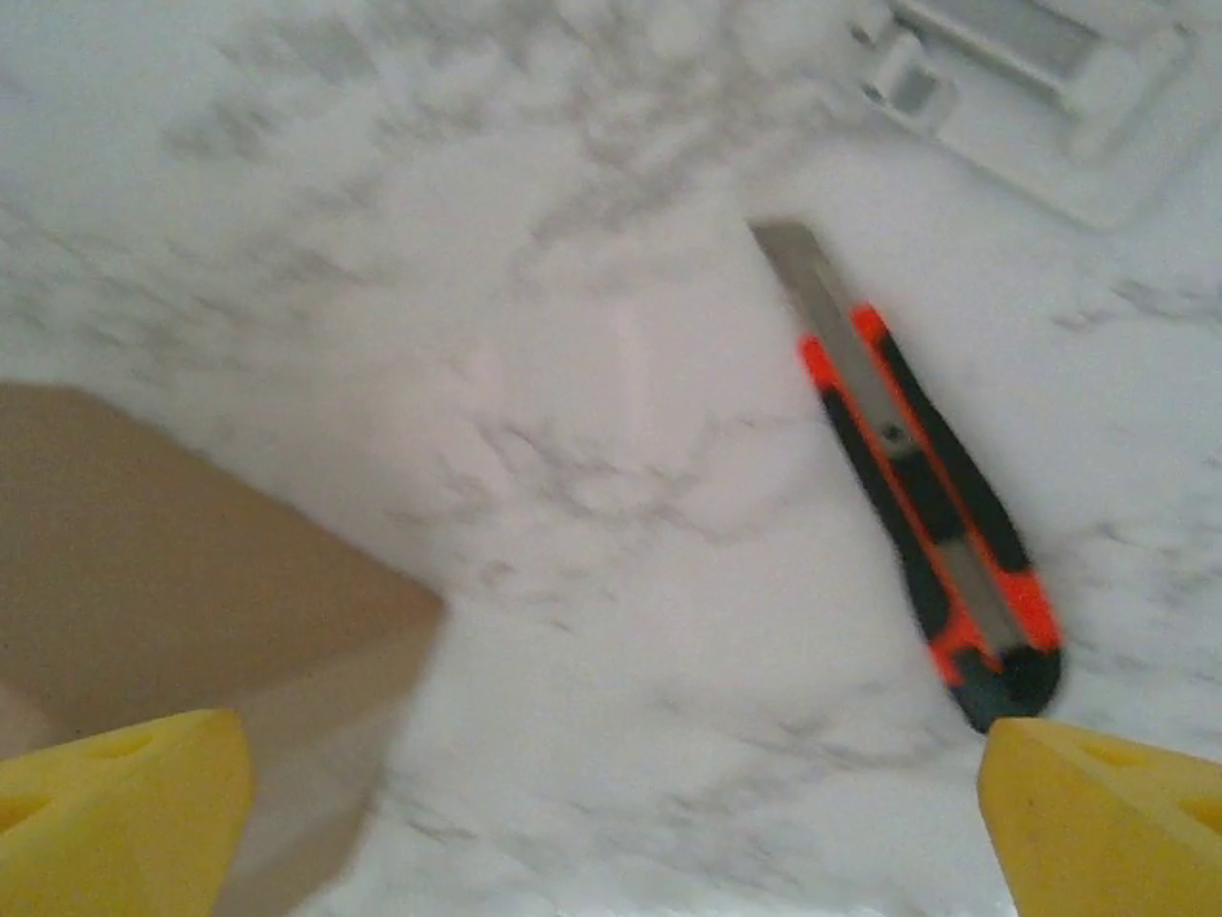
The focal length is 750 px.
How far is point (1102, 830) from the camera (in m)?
0.072
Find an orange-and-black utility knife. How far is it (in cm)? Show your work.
Position in the image: (982, 606)
Edge pixels: (861, 483), (959, 441)
Size in the image = sqrt((959 - 861)^2 + (483 - 441)^2) = 107 px
Real size: about 3.3 cm
Depth = focal length * real size / size in the image = 750 * 3.3 / 107 = 23.1 cm
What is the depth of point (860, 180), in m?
0.265
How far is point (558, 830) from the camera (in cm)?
29.1
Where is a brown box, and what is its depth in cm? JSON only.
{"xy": [167, 591], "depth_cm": 22.0}
